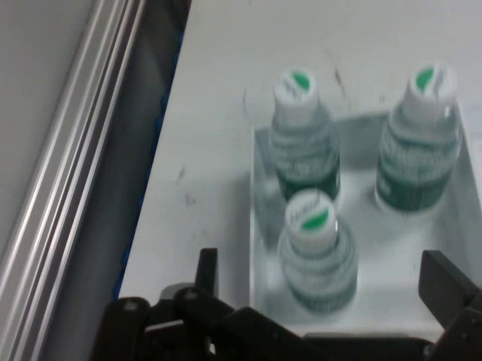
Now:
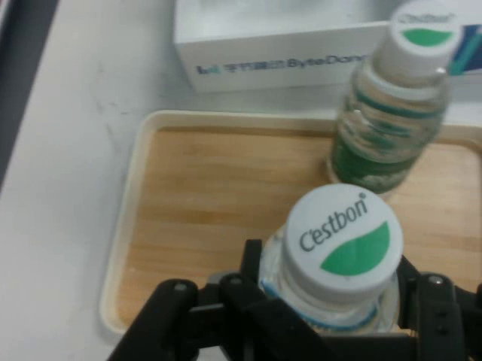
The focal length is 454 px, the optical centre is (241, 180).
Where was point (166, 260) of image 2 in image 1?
out of view
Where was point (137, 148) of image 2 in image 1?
out of view
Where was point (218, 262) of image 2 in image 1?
out of view
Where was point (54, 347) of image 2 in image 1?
out of view
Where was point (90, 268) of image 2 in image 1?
out of view
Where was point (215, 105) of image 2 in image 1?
out of view
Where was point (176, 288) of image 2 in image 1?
on the gripper
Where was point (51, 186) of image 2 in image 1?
out of view
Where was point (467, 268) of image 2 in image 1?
out of view
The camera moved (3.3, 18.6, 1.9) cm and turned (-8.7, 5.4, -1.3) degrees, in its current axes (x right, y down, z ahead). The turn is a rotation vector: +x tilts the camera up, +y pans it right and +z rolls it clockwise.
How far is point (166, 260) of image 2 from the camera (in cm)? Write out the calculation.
Same point in image 1: out of view, so can't triangulate
Depth by eye ≈ 37.2 cm
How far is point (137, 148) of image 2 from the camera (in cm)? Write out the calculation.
Same point in image 1: out of view, so can't triangulate
Depth by eye ≈ 39.8 cm
